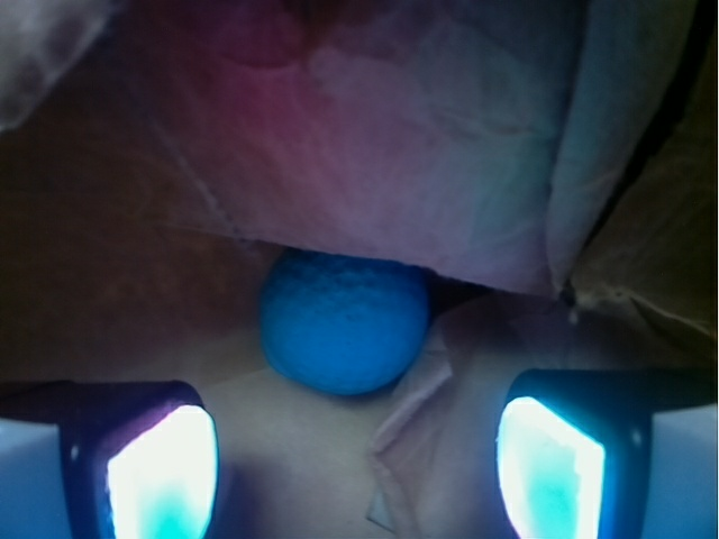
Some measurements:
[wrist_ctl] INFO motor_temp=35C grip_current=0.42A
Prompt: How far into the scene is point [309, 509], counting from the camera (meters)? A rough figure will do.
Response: 0.09 m

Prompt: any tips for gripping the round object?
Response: Close both fingers gently, it could roll.

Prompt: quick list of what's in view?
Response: A blue ball, crumpled brown paper or cardboard around it, and two glowing gripper fingers.

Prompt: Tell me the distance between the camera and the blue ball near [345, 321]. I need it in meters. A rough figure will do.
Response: 0.08 m

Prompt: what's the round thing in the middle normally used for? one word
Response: Play

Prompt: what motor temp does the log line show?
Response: The motor temp is 35C.

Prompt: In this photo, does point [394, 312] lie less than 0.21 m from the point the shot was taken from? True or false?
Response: true

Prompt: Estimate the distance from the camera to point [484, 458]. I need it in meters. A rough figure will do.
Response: 0.09 m

